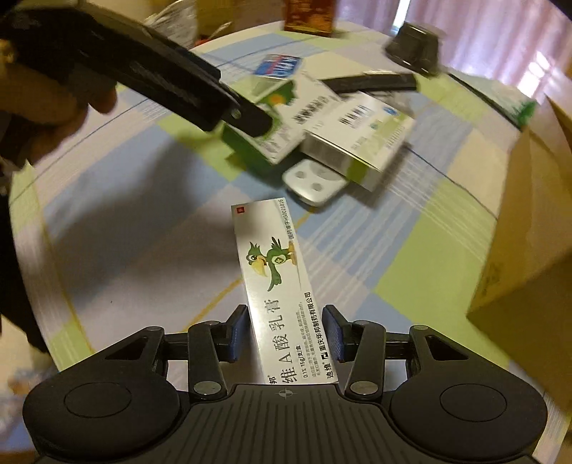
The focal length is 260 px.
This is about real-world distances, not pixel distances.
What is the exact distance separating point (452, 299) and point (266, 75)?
1.007ft

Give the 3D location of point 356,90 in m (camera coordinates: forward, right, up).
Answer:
(0.265, 0.083, 0.183)

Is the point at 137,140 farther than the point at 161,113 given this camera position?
No

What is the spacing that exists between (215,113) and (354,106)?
161mm

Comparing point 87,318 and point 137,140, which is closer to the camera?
point 87,318

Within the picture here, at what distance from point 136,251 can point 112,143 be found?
0.520 feet

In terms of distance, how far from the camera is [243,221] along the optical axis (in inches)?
7.38

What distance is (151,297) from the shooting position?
0.164 metres

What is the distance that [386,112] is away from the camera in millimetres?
227

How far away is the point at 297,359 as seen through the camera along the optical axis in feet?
0.385

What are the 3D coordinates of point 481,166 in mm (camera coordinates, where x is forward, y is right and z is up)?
(260, 247, 102)

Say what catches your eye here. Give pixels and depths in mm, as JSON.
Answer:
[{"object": "white medicine box", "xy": [358, 143], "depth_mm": 194}, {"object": "green bird", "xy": [275, 278], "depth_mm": 142}, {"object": "small white remote", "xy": [315, 180], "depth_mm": 204}, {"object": "green box", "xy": [286, 118], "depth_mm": 206}]

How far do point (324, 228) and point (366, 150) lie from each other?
7.0 centimetres

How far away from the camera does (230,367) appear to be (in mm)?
143

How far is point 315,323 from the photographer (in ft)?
0.413

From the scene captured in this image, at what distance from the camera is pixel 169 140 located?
0.241 m

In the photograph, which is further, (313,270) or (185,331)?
(313,270)

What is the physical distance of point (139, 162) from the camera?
22.4 centimetres
